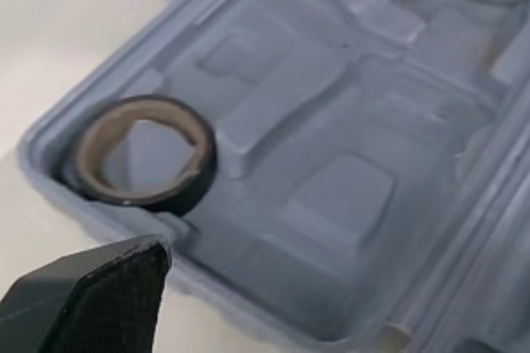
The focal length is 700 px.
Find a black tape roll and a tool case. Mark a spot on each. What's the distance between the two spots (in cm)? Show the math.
Black tape roll: at (179, 196), depth ≈ 20.5 cm
Tool case: at (455, 160), depth ≈ 22.1 cm
Difference across the image ≈ 8.4 cm
Depth difference = 22.1 - 20.5 = 1.6 cm
Total distance = √(difference across the image² + depth difference²) = √(8.4² + 1.6²) = 8.6 cm
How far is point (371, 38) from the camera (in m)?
0.248
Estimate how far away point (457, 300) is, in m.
0.185
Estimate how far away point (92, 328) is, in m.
0.074
